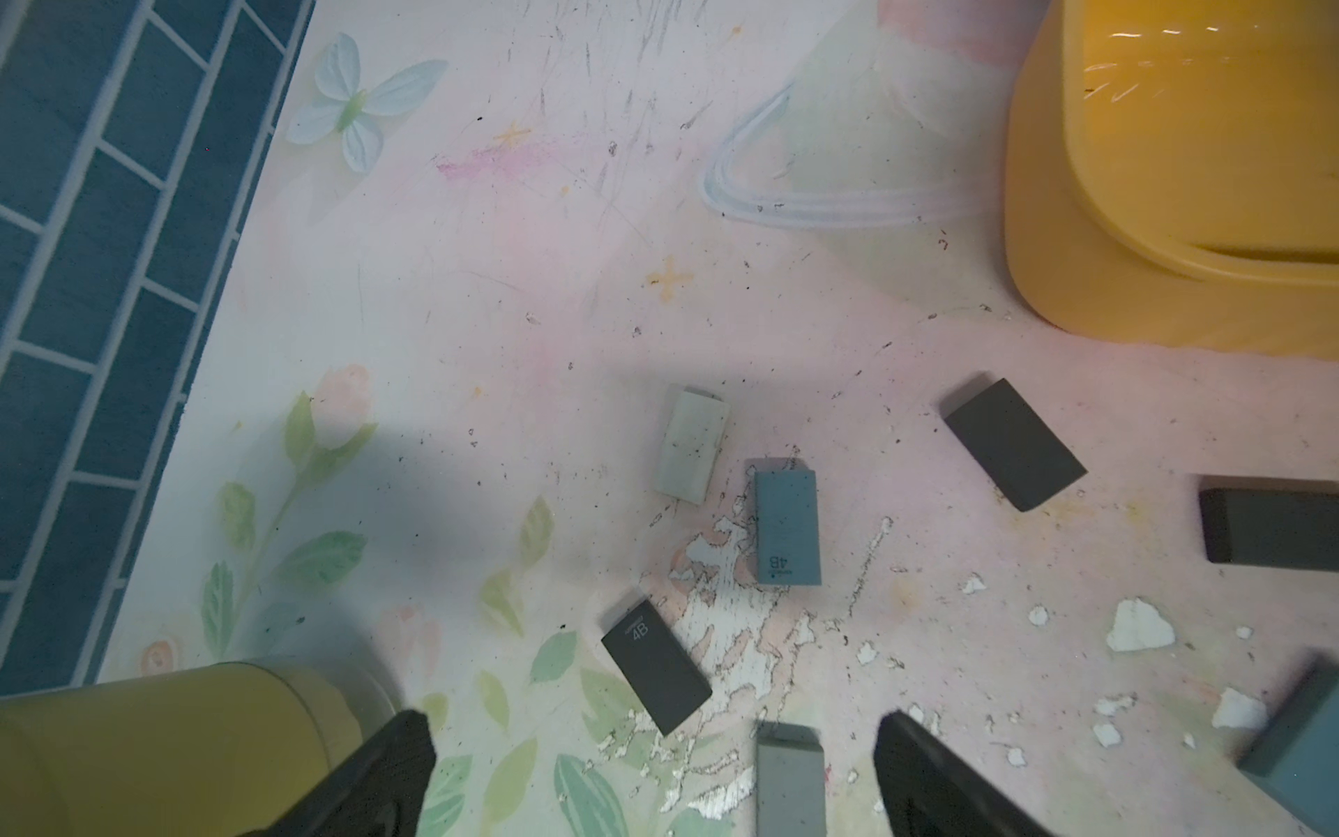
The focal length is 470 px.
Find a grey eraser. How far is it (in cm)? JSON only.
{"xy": [790, 776], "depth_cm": 17.4}
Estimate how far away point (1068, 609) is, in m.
0.175
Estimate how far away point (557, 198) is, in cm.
26.0
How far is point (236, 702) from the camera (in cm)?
16.2
